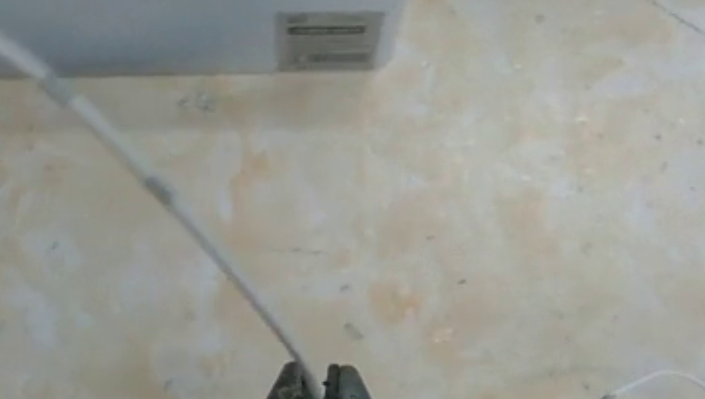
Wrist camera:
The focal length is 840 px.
The table near column 674, row 390: more than 33 cm from the lens or not? no
Range to the point at column 259, row 390? Reply in plain English. The range from the camera to the point at column 259, row 390 is 24.8 cm.
What distance is there between the table near column 674, row 390 and the point at column 57, row 261? Reply in plain English. Measured point to point, the table near column 674, row 390 and the point at column 57, row 261 are 19.2 cm apart.
please estimate depth for the point at column 108, row 370
Reply in plain English. Along the camera's viewing axis, the point at column 108, row 370 is 24.7 cm out.
Distance from the point at column 355, row 47 to the point at column 108, row 370? Reply in plain English. Going straight from the point at column 108, row 370 to the point at column 355, row 47 covers 12.2 cm.
Is the point at column 57, row 261 less than 40 cm away from where the picture was taken? yes
